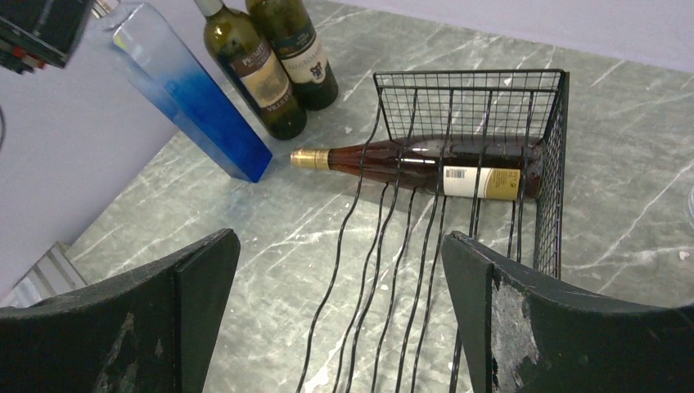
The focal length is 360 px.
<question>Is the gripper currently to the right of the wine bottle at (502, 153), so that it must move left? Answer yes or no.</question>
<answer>no</answer>
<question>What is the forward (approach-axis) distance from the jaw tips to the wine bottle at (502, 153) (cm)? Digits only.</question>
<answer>20.5</answer>
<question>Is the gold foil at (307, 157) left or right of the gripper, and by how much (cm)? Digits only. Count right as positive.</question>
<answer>-6.0</answer>
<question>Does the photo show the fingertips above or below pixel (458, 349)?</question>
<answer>above</answer>
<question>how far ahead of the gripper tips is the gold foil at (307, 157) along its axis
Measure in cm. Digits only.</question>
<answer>28.1</answer>
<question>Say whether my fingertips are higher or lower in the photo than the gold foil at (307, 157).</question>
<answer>lower</answer>
